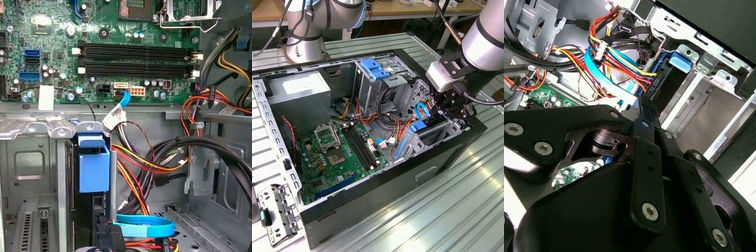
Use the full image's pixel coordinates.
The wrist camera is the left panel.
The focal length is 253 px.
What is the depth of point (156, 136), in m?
0.340
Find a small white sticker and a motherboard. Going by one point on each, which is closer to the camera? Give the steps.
Small white sticker: pixel (46, 98), depth ~ 23.5 cm
Motherboard: pixel (100, 39), depth ~ 29.5 cm
Comparison: 23.5 < 29.5
Closer: small white sticker
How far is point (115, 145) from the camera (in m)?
0.276
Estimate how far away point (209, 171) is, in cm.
30.2
